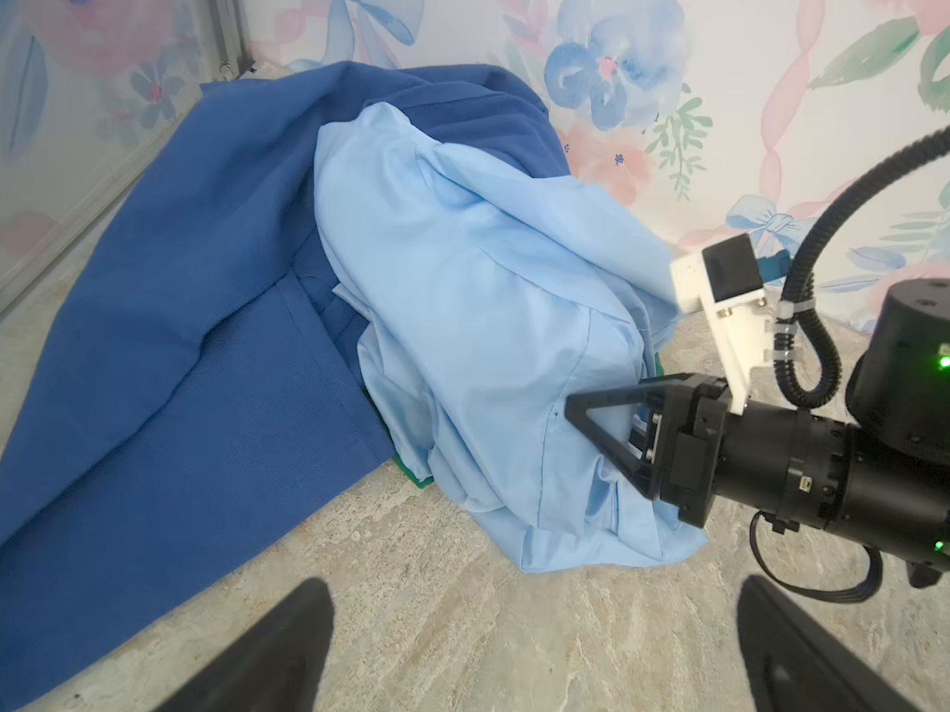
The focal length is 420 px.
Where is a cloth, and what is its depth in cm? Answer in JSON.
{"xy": [505, 277], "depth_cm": 26.6}
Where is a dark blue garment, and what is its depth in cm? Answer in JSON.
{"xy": [197, 425], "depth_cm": 26.8}
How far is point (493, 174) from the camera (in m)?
0.27
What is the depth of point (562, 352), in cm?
25.5
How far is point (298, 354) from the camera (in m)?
0.29
